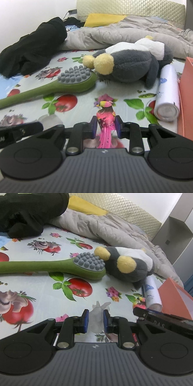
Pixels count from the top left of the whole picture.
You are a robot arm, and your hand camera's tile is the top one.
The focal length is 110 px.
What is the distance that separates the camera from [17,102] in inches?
11.78

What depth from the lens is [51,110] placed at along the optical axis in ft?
0.90

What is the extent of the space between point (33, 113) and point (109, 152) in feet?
0.94

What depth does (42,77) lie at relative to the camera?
1.342 ft

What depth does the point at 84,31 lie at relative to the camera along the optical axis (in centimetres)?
58.4

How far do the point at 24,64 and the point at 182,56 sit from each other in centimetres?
77.9

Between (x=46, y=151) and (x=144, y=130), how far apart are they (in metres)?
0.08

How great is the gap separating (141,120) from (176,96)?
0.10 meters

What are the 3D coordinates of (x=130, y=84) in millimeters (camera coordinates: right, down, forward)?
(101, -35, 320)

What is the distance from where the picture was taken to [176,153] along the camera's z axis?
0.04 metres

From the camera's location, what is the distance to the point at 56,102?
0.977ft

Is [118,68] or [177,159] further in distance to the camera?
[118,68]

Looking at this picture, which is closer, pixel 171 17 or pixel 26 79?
pixel 26 79

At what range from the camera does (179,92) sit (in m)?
0.23

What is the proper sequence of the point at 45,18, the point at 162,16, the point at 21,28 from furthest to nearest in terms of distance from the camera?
1. the point at 45,18
2. the point at 162,16
3. the point at 21,28

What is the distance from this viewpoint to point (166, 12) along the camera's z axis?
1.06m

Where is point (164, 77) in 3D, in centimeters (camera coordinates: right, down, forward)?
(18.5, -5.2, 25.7)
